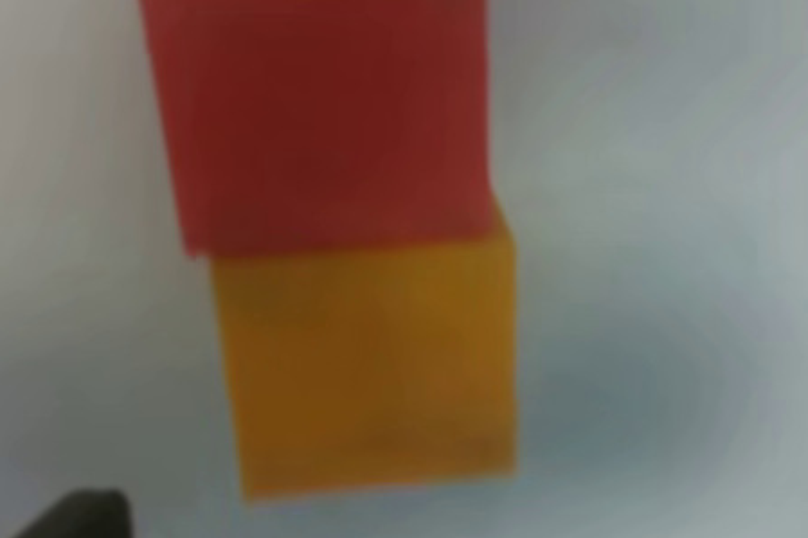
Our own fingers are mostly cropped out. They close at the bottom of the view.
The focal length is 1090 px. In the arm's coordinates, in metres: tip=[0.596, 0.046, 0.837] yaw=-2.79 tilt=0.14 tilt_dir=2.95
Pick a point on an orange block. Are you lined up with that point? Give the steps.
Orange block: pixel (373, 355)
Going straight down, the gripper lands at: (414, 373)
Offset right in the picture: about -0.005 m
Offset up in the picture: about 0.003 m
Picture right, in the arm's axes = (cos(yaw), sin(yaw)) = (cos(-2.79), sin(-2.79)) = (-0.939, -0.344)
Picture up, in the arm's axes = (-sin(yaw), cos(yaw)) = (0.344, -0.939)
Move = offset right * picture right + offset up * picture up = -0.005 * (-0.939, -0.344) + 0.003 * (0.344, -0.939) = (0.006, -0.001) m
Target = tip + move = (0.596, 0.046) + (0.006, -0.001) = (0.602, 0.045) m
Distance to move = sqrt(0.006^2 + (-0.001)^2) = 0.006 m
Lined up (within 0.02 m)? 0.006 < 0.02, so yes
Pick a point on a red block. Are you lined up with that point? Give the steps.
Red block: pixel (315, 22)
Going straight down, the gripper lands at: (414, 373)
Offset right in the picture: about -0.011 m
Offset up in the picture: about 0.048 m
Picture right, in the arm's axes = (cos(yaw), sin(yaw)) = (cos(-2.79), sin(-2.79)) = (-0.939, -0.344)
Picture up, in the arm's axes = (-sin(yaw), cos(yaw)) = (0.344, -0.939)
Move = offset right * picture right + offset up * picture up = -0.011 * (-0.939, -0.344) + 0.048 * (0.344, -0.939) = (0.027, -0.041) m
Target = tip + move = (0.596, 0.046) + (0.027, -0.041) = (0.623, 0.005) m
Distance to move = sqrt(0.027^2 + (-0.041)^2) = 0.049 m
Lined up (within 0.02 m)? 0.049 >= 0.02, so no
